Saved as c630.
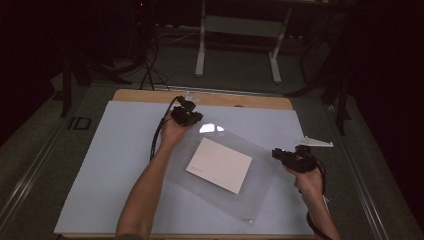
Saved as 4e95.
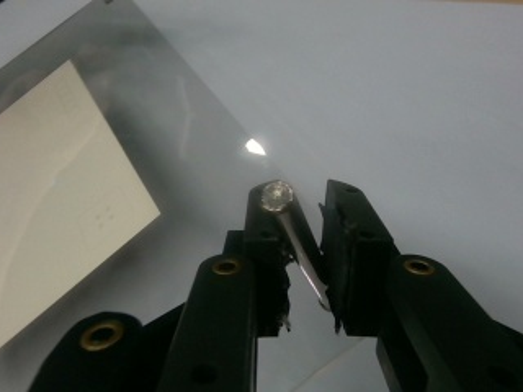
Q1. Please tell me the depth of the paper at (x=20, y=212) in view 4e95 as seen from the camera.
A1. Estimated at 9.9 in.

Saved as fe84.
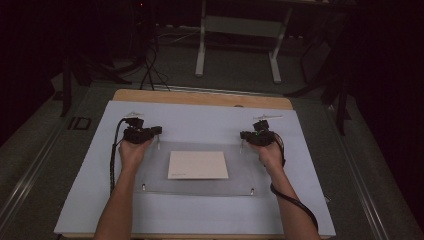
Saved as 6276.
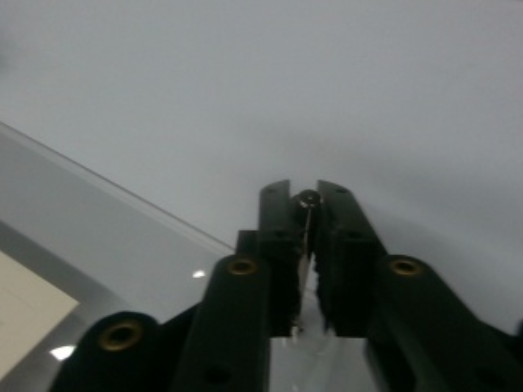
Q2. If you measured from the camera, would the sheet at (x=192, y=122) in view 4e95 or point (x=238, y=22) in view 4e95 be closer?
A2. The nearer one is the sheet at (x=192, y=122) in view 4e95.

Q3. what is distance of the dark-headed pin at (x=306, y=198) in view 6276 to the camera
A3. The dark-headed pin at (x=306, y=198) in view 6276 sits about 4.0 in away.

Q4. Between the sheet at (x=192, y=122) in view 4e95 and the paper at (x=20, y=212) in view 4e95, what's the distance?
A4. About 5.4 in, straight-line.

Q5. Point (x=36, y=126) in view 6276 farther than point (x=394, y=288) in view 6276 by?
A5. by 6.3 in

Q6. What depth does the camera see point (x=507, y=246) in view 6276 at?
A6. 5.3 in or so.

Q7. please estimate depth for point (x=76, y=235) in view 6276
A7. It's about 7.1 in away.

